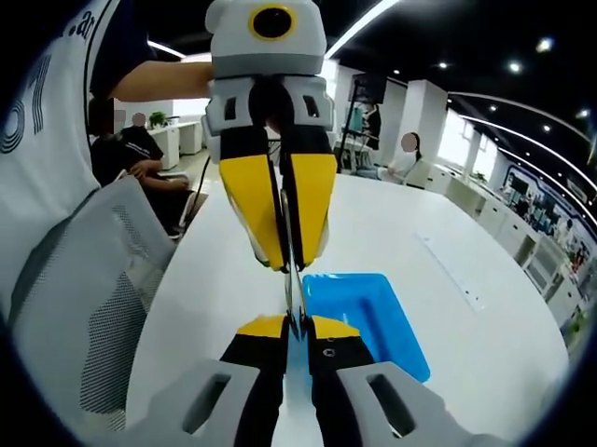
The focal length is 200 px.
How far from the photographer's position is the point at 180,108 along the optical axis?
3350mm

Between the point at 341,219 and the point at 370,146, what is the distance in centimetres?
231.4

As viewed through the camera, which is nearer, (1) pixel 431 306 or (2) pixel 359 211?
(1) pixel 431 306

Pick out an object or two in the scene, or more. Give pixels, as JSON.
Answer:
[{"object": "thin tweezers", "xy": [287, 279]}]

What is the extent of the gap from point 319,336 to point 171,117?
473.6 cm

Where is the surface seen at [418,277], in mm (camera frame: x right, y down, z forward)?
(240, 101, 341)

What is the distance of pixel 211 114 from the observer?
8.7 cm

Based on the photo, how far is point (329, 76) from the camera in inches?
132.20

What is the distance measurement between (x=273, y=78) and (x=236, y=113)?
0.166 ft

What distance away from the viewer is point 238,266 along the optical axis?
309mm

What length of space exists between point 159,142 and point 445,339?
368.4 cm

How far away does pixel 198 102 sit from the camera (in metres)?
3.35

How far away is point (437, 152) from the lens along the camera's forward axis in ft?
11.20

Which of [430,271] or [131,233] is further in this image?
[430,271]

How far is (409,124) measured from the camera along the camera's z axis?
3355mm

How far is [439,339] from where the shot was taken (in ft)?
0.72

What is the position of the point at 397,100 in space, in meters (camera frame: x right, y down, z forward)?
(2.280, -2.994, 3.479)

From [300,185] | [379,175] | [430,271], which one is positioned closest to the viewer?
[300,185]
